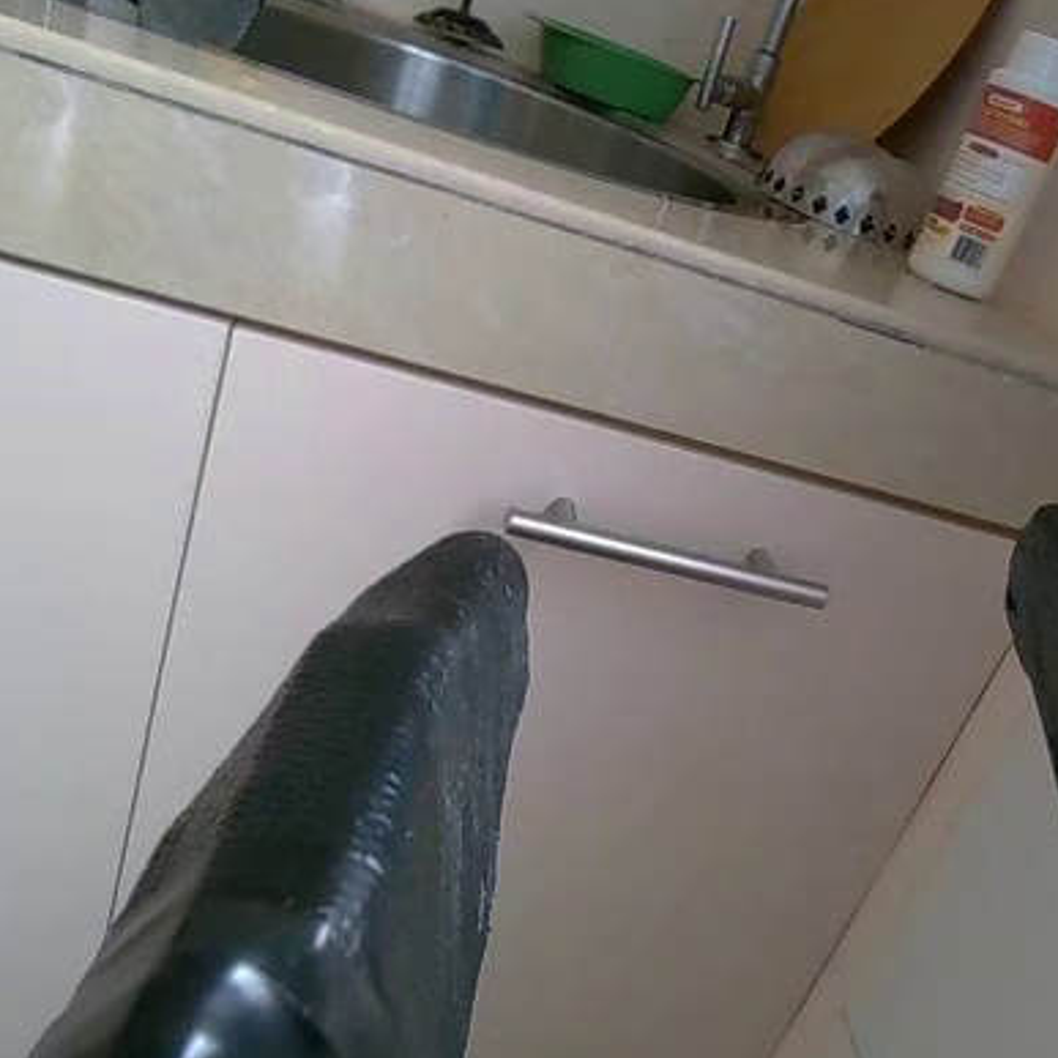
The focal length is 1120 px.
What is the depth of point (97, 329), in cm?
43.0
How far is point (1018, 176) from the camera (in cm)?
59.9
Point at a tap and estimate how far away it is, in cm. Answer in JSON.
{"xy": [720, 88], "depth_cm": 89.6}
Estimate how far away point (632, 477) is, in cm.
50.2
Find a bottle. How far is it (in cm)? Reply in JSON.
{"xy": [1032, 99], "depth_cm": 58.9}
